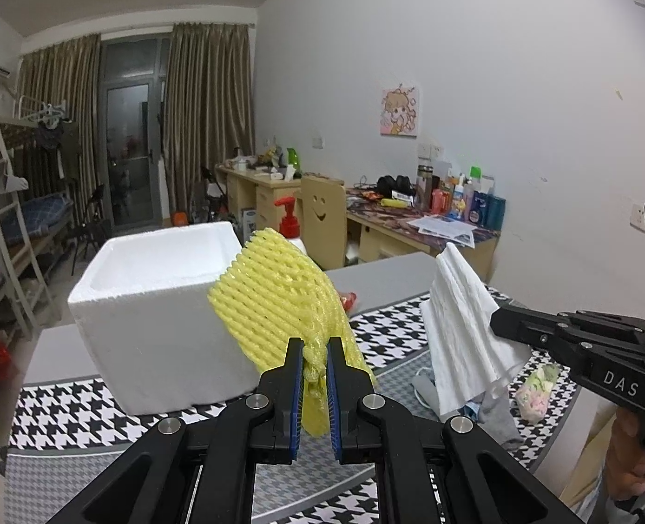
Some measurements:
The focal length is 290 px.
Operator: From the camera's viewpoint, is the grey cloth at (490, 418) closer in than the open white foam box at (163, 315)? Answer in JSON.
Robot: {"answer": false}
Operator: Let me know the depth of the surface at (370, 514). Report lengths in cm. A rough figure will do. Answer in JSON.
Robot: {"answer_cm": 17}
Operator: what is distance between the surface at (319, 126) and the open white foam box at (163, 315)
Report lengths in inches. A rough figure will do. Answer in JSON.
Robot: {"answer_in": 93}
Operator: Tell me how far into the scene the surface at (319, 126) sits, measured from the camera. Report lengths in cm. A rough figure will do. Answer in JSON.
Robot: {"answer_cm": 224}
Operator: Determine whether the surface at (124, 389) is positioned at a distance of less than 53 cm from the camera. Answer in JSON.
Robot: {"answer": true}
